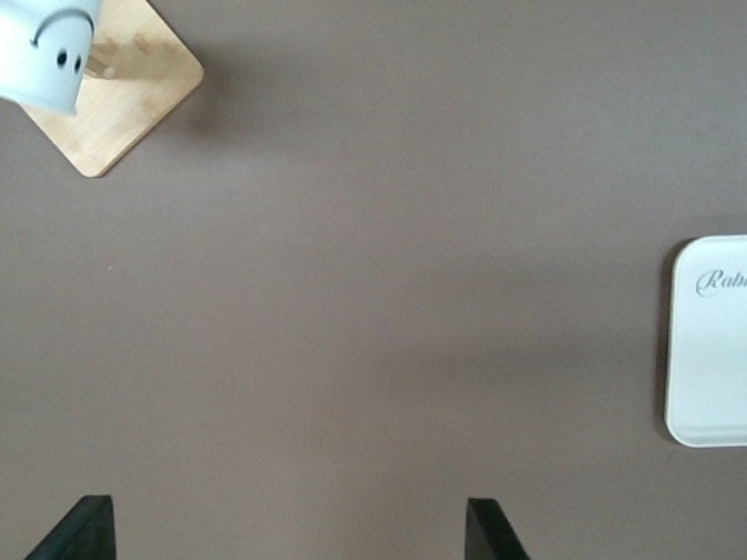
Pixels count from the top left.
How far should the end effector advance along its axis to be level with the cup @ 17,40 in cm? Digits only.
16.4

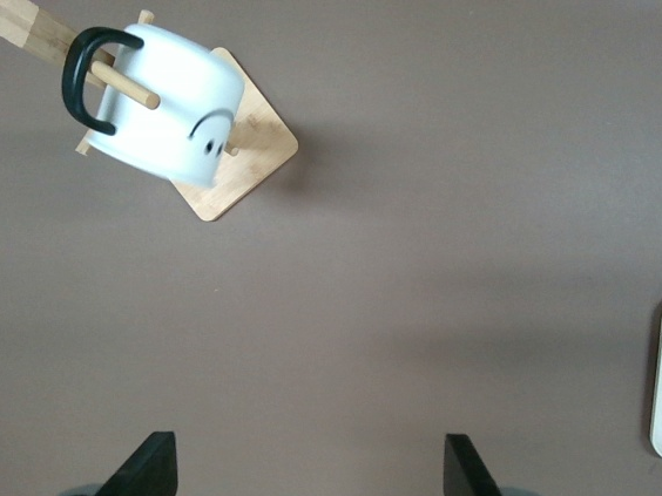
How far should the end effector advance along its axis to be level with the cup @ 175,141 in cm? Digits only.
15.5

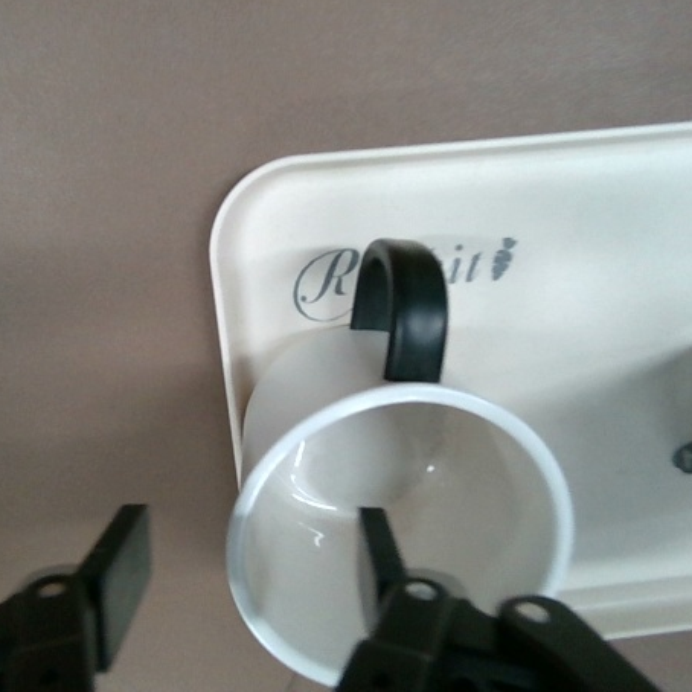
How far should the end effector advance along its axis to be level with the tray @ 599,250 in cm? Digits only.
7.2

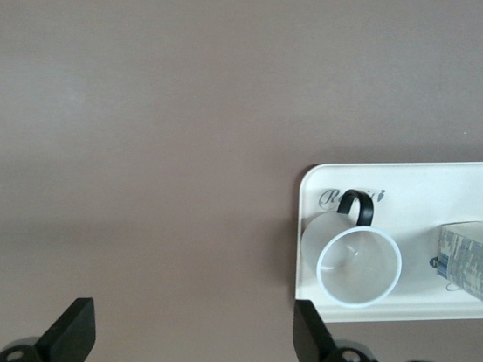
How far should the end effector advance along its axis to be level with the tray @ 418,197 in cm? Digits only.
28.4

